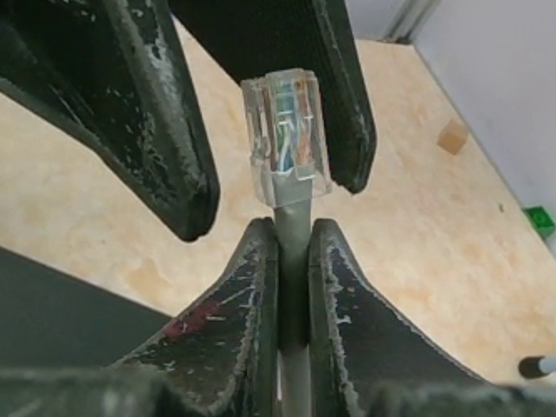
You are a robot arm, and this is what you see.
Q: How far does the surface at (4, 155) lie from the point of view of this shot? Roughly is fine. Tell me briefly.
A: Roughly 57 centimetres.
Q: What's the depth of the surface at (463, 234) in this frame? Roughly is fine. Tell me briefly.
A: I'd say 74 centimetres.
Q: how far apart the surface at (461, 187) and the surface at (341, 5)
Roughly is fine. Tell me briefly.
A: Best guess: 70 centimetres.
